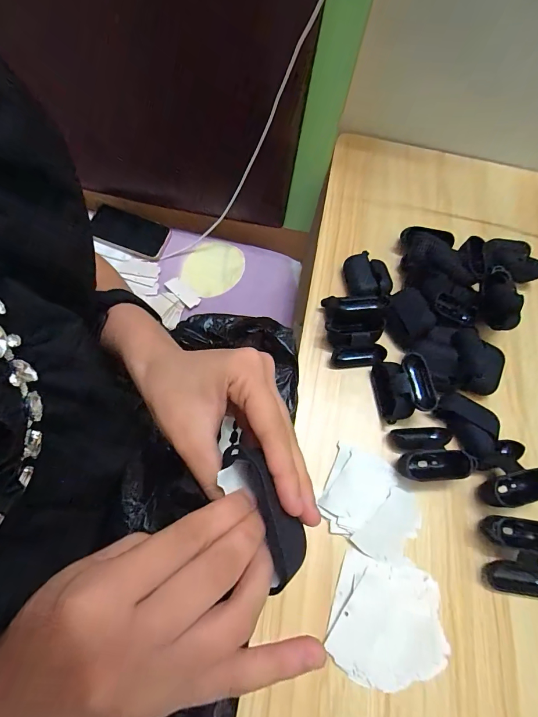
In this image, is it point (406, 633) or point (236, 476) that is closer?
point (236, 476)

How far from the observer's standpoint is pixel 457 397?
1.225 ft

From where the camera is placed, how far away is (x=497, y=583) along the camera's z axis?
0.318m

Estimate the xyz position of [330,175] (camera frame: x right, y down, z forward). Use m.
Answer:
(0.091, -0.271, 0.507)

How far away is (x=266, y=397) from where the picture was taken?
179 mm

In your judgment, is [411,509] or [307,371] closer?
[411,509]

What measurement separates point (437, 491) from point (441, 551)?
0.177 ft

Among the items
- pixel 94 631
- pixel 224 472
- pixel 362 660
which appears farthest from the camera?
pixel 362 660

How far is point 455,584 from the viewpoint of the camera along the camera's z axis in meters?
0.322

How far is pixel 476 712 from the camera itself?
0.908 feet

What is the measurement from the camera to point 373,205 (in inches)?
19.98

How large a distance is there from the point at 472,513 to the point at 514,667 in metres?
0.119

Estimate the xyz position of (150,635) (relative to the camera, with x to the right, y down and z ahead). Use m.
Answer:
(-0.041, 0.096, 0.119)

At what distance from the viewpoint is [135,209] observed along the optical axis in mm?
620

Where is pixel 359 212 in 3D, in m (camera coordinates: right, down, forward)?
(0.134, -0.215, 0.505)

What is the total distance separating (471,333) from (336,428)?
0.638 feet

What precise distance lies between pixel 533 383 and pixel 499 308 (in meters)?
0.108

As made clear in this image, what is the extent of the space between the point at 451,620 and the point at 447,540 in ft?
0.213

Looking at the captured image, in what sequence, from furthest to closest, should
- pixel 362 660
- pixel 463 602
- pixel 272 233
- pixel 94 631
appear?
pixel 272 233
pixel 463 602
pixel 362 660
pixel 94 631

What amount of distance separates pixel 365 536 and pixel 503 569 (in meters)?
0.130

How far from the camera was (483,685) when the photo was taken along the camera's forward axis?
286 millimetres

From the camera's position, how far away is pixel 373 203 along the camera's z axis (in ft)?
1.668

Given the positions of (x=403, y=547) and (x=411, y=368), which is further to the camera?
(x=411, y=368)
